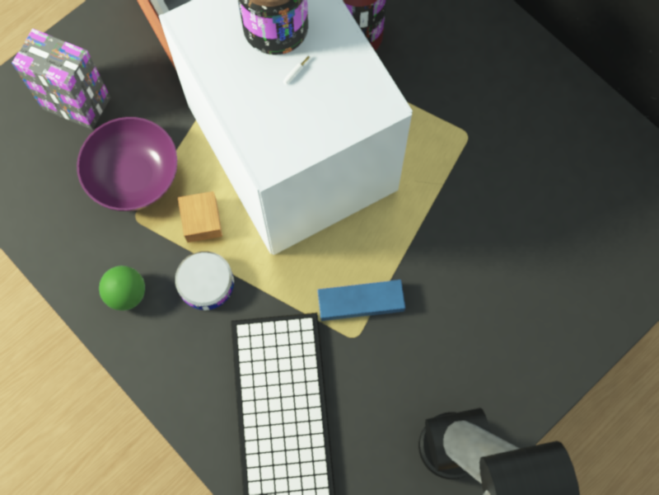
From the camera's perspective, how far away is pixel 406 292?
56.43 inches

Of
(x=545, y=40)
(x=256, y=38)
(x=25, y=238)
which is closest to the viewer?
(x=256, y=38)

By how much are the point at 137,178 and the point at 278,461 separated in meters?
0.495

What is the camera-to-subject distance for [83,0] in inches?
93.18

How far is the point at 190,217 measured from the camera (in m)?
1.432

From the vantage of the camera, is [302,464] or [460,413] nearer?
[460,413]

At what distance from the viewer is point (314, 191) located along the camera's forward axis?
1.292m

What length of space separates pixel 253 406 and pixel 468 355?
32.7 centimetres

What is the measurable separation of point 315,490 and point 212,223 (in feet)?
1.386

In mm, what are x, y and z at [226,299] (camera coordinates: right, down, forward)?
(-155, 78, 1421)

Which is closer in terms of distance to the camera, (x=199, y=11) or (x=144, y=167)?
(x=199, y=11)

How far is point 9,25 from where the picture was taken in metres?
2.347

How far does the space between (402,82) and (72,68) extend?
52.0 cm

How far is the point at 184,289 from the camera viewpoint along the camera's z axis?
55.08 inches

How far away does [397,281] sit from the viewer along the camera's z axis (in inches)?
55.66

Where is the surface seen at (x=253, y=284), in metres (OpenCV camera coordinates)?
(-0.116, 0.056, 1.438)

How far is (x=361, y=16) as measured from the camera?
143.1 cm
